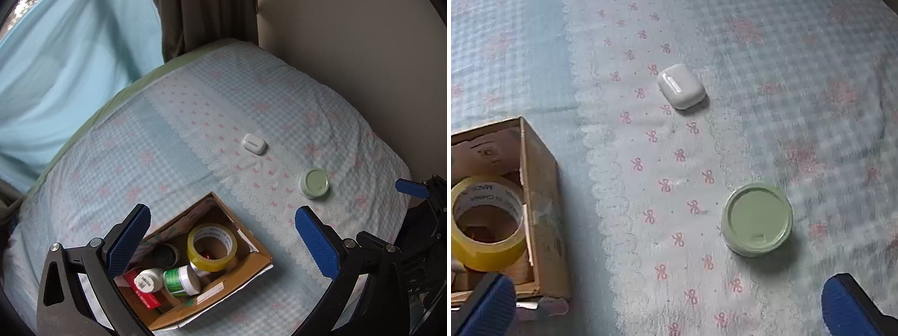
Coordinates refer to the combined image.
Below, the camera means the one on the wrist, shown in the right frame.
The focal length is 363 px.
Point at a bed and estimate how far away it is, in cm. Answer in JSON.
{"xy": [844, 36], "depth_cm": 43.6}
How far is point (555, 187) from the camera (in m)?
0.381
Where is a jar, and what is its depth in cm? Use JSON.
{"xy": [756, 221], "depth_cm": 33.2}
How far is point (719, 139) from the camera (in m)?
0.402
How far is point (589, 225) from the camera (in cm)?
38.0
